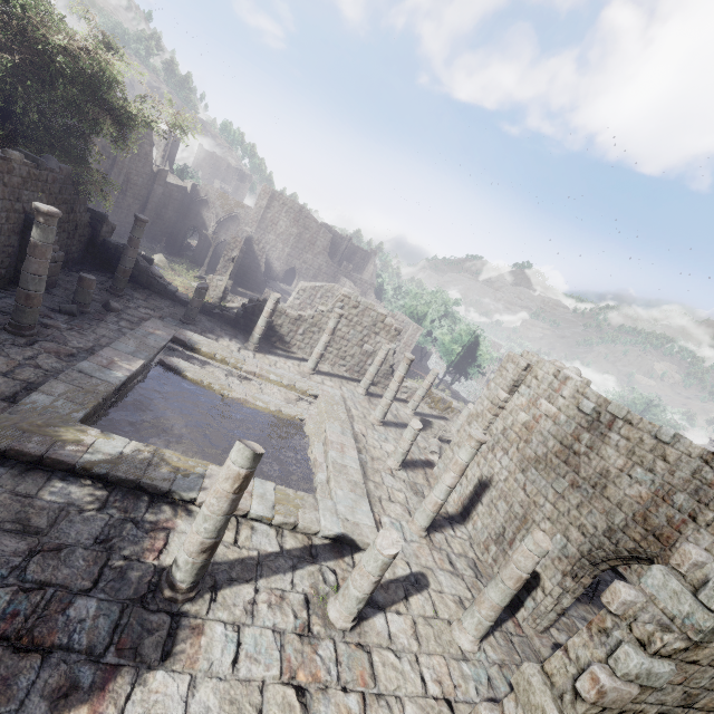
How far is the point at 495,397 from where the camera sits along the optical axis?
1466 centimetres

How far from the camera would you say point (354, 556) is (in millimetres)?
9547

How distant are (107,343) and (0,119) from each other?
10040 millimetres

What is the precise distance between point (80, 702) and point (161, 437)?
6.36 metres

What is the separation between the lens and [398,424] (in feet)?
65.9

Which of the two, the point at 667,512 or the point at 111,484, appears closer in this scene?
the point at 111,484

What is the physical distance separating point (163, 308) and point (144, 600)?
15.7 m

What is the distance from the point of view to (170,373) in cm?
1375

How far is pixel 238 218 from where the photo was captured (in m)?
47.7

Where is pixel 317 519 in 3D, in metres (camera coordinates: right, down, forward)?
(-1.07, 4.38, 9.63)

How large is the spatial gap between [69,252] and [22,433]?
12969 millimetres

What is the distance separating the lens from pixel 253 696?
5.75 meters

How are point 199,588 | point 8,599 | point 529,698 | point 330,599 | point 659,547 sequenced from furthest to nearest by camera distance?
1. point 659,547
2. point 330,599
3. point 199,588
4. point 8,599
5. point 529,698

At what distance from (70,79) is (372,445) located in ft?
59.3

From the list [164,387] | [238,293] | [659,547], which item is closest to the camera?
[659,547]

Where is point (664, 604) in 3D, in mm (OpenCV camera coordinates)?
(3824, 3074, 4441)

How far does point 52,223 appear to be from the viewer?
10.2 m

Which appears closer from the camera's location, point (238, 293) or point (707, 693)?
point (707, 693)

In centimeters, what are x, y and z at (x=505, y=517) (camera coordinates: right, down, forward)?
(521, 560, 1248)

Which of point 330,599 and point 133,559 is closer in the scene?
point 133,559

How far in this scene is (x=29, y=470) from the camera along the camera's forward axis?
7.37 metres

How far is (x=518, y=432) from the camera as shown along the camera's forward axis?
1343 centimetres

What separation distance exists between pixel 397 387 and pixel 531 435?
664cm
